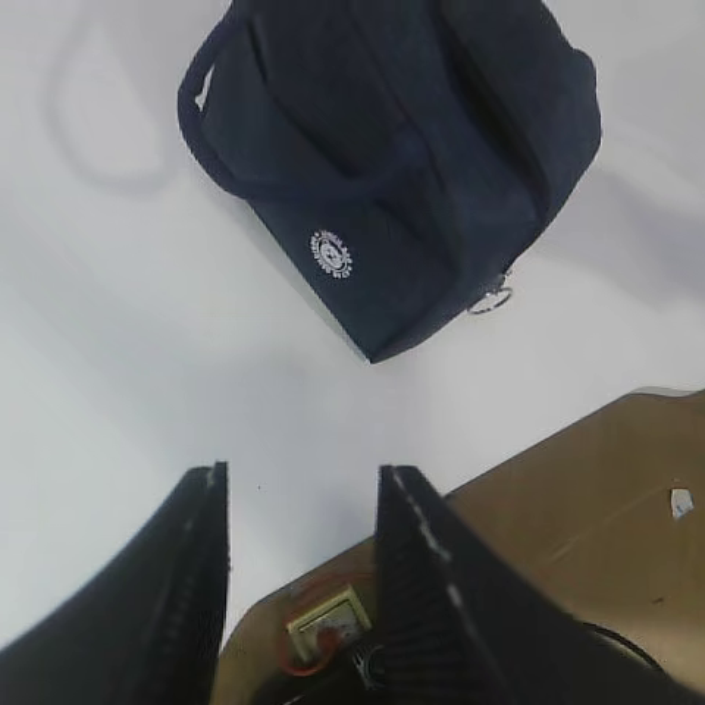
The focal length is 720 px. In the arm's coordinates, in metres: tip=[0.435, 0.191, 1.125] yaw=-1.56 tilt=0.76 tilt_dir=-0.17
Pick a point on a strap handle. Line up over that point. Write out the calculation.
Strap handle: at (406, 154)
Spot straight below the gripper: (199, 588)
Gap right in the image: about 0.077 m
Gap up in the image: about 0.189 m
Image right, in the arm's axes = (cos(yaw), sin(yaw)) = (cos(-1.56), sin(-1.56)) = (0.011, -1.000)
Image up, in the arm's axes = (-sin(yaw), cos(yaw)) = (1.000, 0.011)
Move = gap right * image right + gap up * image up = 0.077 * (0.011, -1.000) + 0.189 * (1.000, 0.011) = (0.190, -0.075) m
New position = tip + move = (0.435, 0.191) + (0.190, -0.075) = (0.625, 0.116) m
Distance to move = sqrt(0.190^2 + (-0.075)^2) = 0.204 m
Already lined up (within 0.02 m)? 0.204 >= 0.02, so no
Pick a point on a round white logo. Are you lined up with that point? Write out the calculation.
Round white logo: at (328, 248)
Spot straight below the gripper: (199, 588)
Gap right in the image: about 0.064 m
Gap up in the image: about 0.197 m
Image right, in the arm's axes = (cos(yaw), sin(yaw)) = (cos(-1.56), sin(-1.56)) = (0.011, -1.000)
Image up, in the arm's axes = (-sin(yaw), cos(yaw)) = (1.000, 0.011)
Move = gap right * image right + gap up * image up = 0.064 * (0.011, -1.000) + 0.197 * (1.000, 0.011) = (0.198, -0.062) m
New position = tip + move = (0.435, 0.191) + (0.198, -0.062) = (0.633, 0.129) m
Distance to move = sqrt(0.198^2 + (-0.062)^2) = 0.207 m
Lined up (within 0.02 m)? 0.207 >= 0.02, so no
